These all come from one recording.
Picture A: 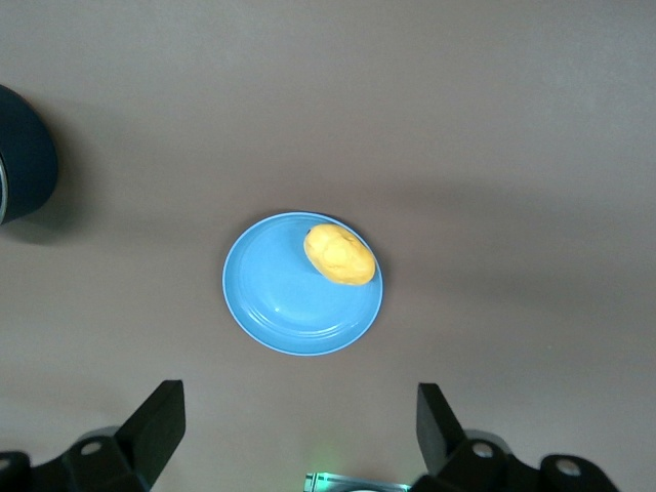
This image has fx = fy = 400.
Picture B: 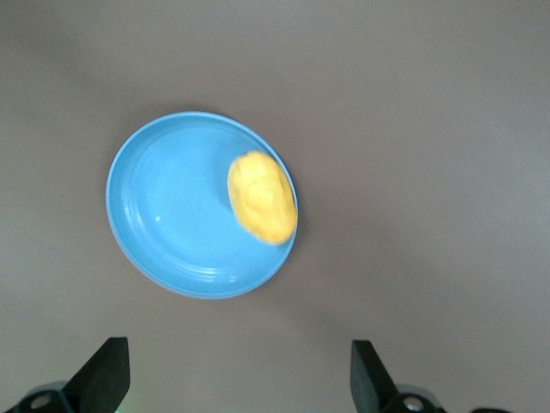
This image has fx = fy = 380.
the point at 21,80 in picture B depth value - 36.9 cm
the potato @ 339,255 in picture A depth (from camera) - 43.4 cm
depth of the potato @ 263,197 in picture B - 32.8 cm
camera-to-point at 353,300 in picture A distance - 50.8 cm
